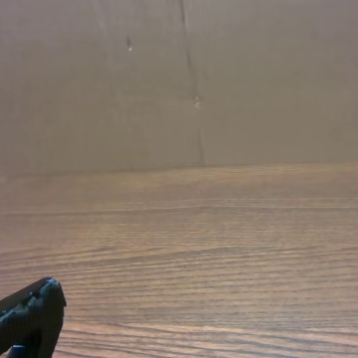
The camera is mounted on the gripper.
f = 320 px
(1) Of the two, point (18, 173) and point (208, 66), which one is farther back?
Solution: point (18, 173)
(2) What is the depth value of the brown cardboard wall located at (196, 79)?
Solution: 57.2 centimetres
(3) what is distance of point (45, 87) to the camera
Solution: 63.4 centimetres
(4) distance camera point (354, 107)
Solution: 53.6 centimetres
